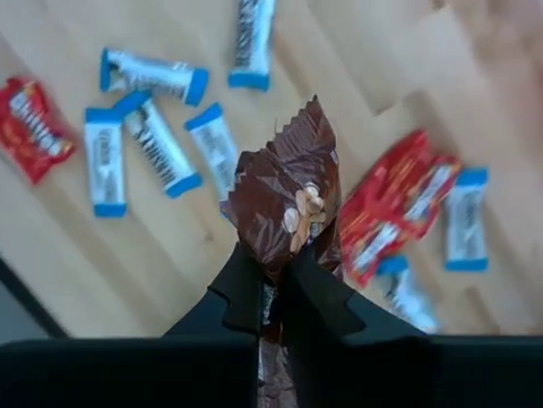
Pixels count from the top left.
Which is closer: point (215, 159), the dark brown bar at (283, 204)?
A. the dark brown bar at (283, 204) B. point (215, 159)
A. the dark brown bar at (283, 204)
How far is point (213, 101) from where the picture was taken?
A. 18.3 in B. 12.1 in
B. 12.1 in
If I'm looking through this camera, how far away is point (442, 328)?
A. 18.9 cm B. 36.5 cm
B. 36.5 cm
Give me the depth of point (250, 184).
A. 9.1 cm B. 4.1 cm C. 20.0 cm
A. 9.1 cm
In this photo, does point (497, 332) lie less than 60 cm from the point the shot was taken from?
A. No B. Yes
B. Yes
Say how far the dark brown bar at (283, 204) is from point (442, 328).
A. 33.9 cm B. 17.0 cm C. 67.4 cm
A. 33.9 cm
